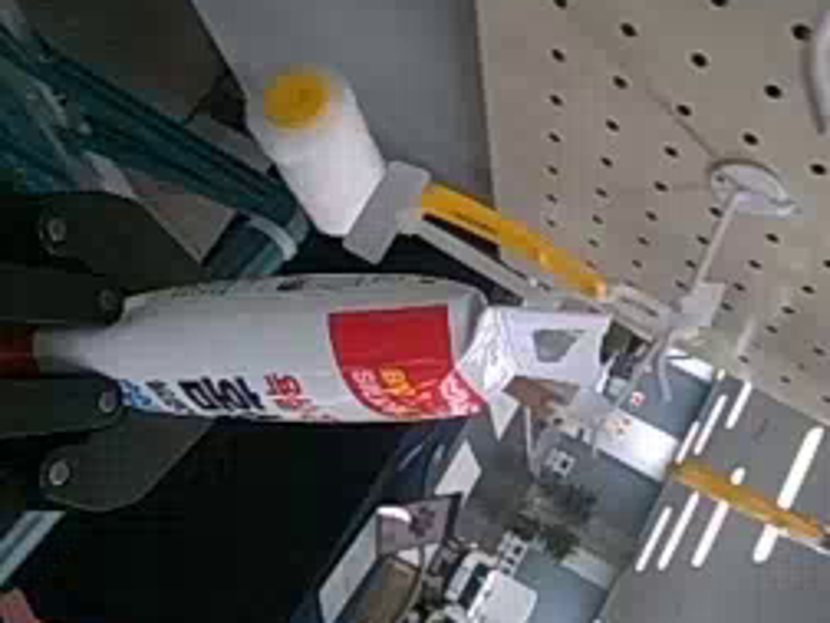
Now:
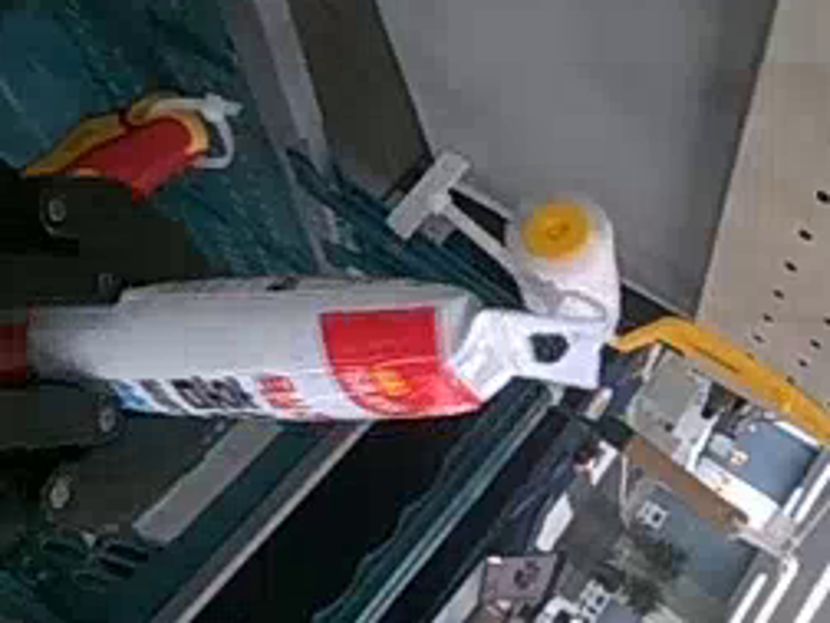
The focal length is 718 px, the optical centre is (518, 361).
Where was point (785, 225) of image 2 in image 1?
[537, 92]
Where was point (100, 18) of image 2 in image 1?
out of view
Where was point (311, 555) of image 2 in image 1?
[196, 527]
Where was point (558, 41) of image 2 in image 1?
out of view
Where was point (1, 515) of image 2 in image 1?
on the gripper
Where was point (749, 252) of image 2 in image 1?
[517, 128]
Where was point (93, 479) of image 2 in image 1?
on the gripper
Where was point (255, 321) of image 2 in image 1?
moved
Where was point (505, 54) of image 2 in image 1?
out of view
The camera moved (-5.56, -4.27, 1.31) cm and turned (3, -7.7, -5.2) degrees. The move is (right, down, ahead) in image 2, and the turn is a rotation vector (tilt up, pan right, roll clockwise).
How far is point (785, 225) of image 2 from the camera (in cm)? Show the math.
Same point in image 1: (537, 92)
Lens distortion: small
With the camera's turn undone = (537, 92) rotated by (-3, 7.7, 5.2) degrees = (656, 138)
Parallax in x = 656 − 785 = -129 px
Pixels from centre = 656 − 518 = 138 px
Depth = (focal length × move right − pixels from centre × move ahead) ÷ parallax = (718 × (-5.56) − 138 × 1.31) ÷ (-129) = (-3992.08 − 180.78) ÷ (-129) = -4172.86 ÷ (-129) = 32.3 cm
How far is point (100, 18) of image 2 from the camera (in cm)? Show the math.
Same point in image 1: out of view, so can't triangulate
Estimated depth ≈ 28.0 cm
